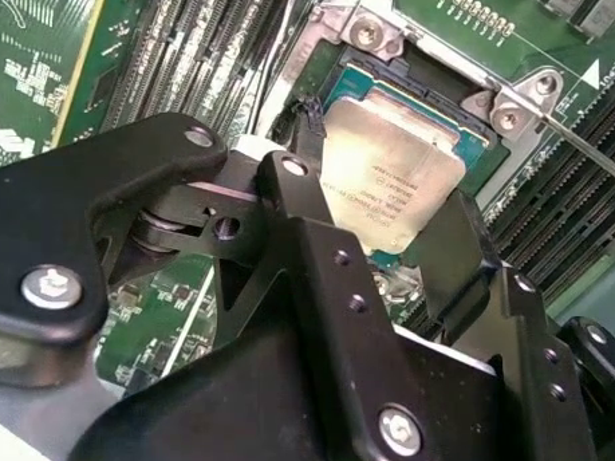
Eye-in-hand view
Measured from the camera, point (x=219, y=252) is 11.2 cm away.
Of the pair point (x=456, y=54) and point (x=31, y=184), the one farther out is point (x=456, y=54).
The camera is separated from the open socket at (x=417, y=70) by 14.4 cm.
Behind point (x=14, y=220), at a greater camera distance, sits the cpu at (x=394, y=173), by 8.3 cm.
Point (x=239, y=153) sits 12.2 cm from the camera.
The distance from the camera to point (x=174, y=405) is 6.2 cm.
